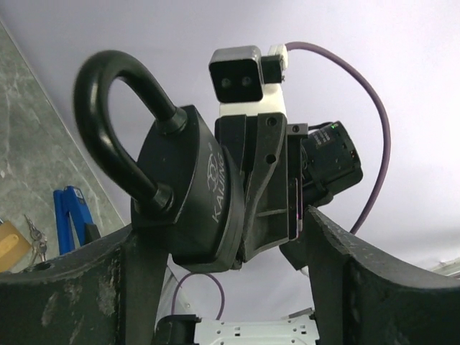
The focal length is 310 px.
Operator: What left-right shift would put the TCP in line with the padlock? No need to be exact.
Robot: left: 13 inches
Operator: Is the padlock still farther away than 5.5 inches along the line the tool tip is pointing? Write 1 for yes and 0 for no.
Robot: 0
